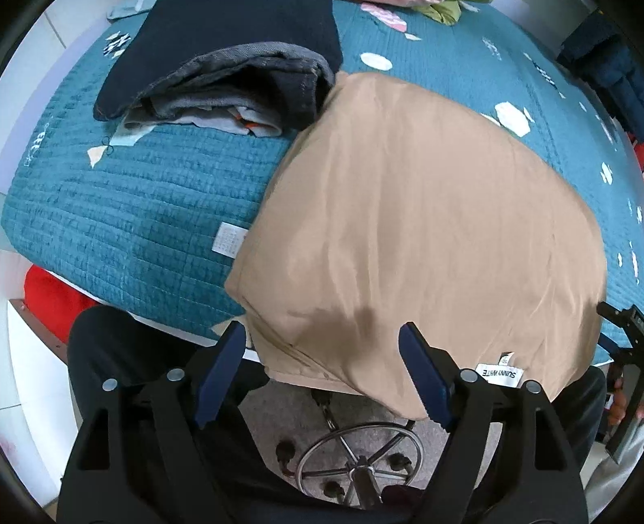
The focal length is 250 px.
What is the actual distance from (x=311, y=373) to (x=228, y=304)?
0.281ft

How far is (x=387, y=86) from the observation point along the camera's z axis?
0.505 feet

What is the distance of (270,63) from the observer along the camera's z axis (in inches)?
4.90

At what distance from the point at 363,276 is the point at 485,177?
0.125 meters

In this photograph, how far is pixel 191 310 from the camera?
0.183m

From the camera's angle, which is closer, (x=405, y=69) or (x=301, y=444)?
(x=405, y=69)

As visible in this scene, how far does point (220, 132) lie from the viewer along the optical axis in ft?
0.642

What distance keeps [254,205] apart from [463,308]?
0.173 m

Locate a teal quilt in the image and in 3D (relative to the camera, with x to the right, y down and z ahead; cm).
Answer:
[132,210], at (-17.6, -4.8, 17.7)

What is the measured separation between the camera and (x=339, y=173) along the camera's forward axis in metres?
0.142

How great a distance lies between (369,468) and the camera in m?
0.429

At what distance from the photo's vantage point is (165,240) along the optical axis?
0.179 m

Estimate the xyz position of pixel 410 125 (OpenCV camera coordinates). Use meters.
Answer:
(0.063, -0.098, 0.151)

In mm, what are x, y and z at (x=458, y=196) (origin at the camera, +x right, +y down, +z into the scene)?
(93, -45, 147)

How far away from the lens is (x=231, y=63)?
0.124 metres

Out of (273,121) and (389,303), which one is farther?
(273,121)

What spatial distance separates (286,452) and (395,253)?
70.2 cm

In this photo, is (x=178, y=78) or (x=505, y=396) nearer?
(x=505, y=396)
